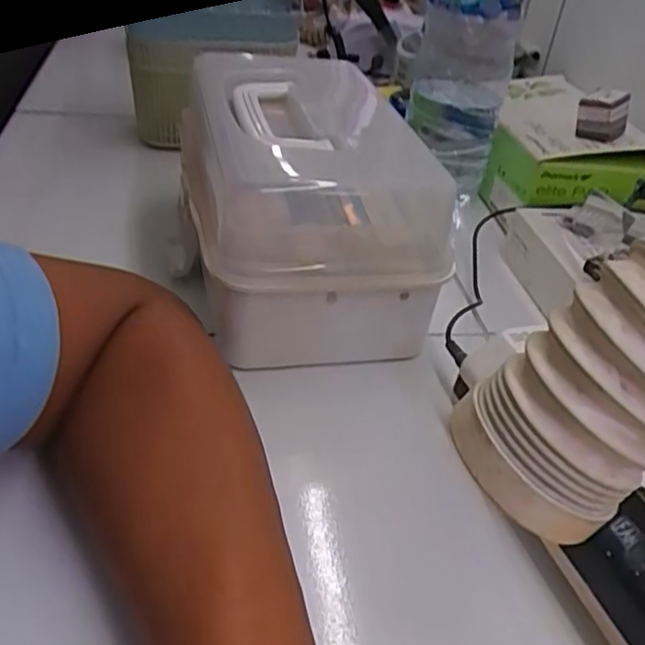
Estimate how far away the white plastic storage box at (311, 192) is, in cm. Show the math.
Edge pixels: (299, 56), (299, 366)
Actual size ≈ 22.2 cm
Apparent size = 366 − 56 = 310 px
Focal length ≈ 680 px
Depth = focal length × actual size / apparent size = 680 × 22.2 / 310 = 48.7 cm
